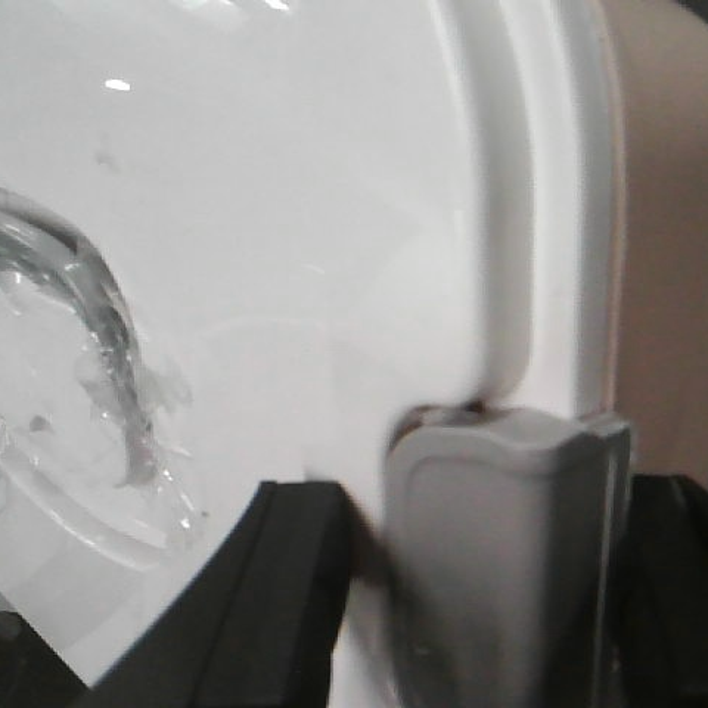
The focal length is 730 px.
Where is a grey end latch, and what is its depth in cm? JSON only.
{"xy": [506, 500], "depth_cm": 8.6}
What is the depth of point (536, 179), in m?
0.088
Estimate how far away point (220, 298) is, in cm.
11.7
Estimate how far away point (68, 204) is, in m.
0.131
